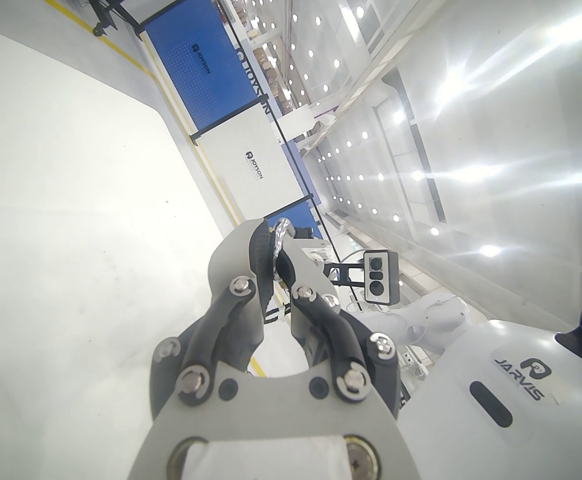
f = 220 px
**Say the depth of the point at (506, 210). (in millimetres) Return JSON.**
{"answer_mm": 3825}

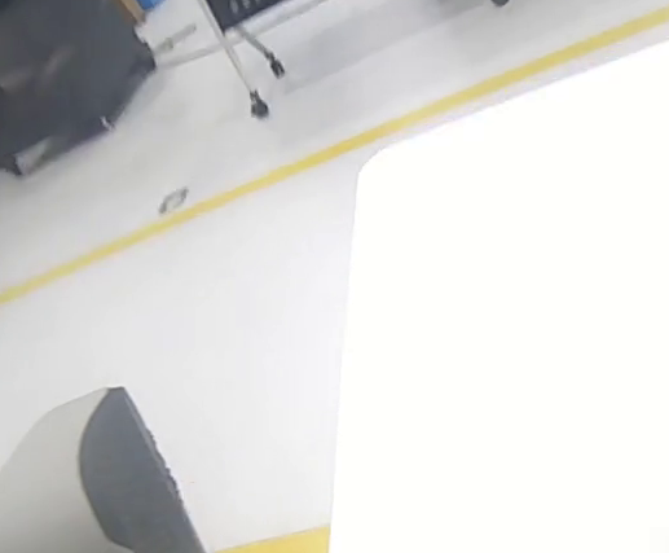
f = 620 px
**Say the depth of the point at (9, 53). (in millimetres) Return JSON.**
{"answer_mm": 3674}

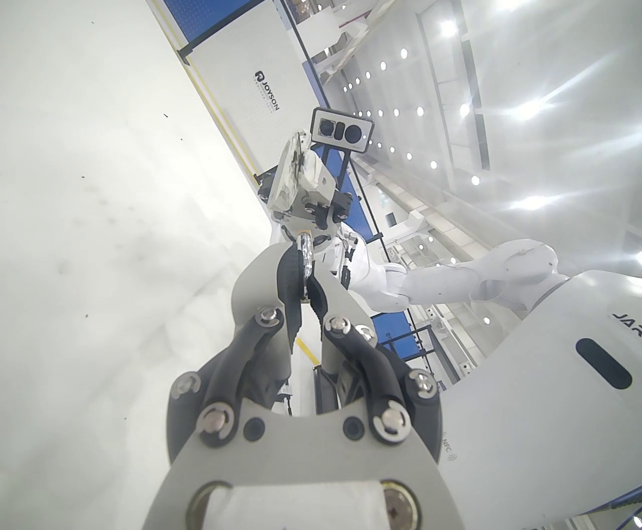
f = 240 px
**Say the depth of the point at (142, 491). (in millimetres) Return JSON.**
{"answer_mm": 143}

